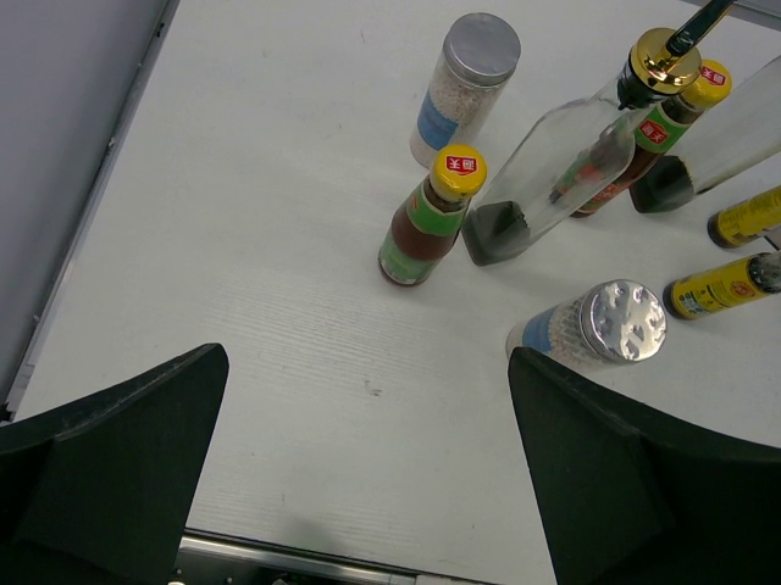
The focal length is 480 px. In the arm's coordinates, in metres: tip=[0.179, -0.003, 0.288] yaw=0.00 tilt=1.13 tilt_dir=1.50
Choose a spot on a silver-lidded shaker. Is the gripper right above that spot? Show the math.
Silver-lidded shaker: at (614, 326)
Going straight down, the gripper lands at: (333, 396)
Gap right in the image: about 0.176 m
Gap up in the image: about 0.039 m
Image right, in the arm's axes = (cos(yaw), sin(yaw)) = (cos(0.00), sin(0.00)) = (1.000, 0.000)
Image up, in the arm's axes = (-sin(yaw), cos(yaw)) = (0.000, 1.000)
Move = gap right * image right + gap up * image up = 0.176 * (1.000, 0.000) + 0.039 * (0.000, 1.000) = (0.176, 0.039) m
Goal = tip + move = (0.179, -0.003) + (0.176, 0.039) = (0.355, 0.036) m
Distance to move = sqrt(0.176^2 + 0.039^2) = 0.180 m
Lined up (within 0.02 m)? 0.180 >= 0.02, so no
